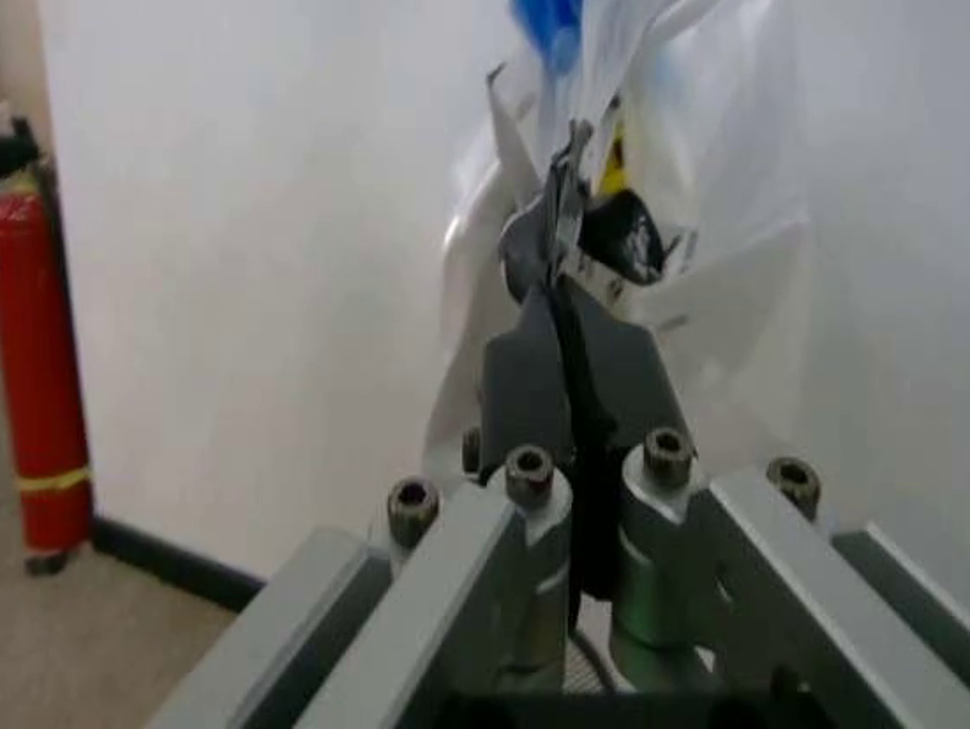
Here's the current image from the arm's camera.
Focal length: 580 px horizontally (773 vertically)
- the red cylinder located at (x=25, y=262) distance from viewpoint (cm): 83.4
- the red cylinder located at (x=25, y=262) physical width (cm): 10.5
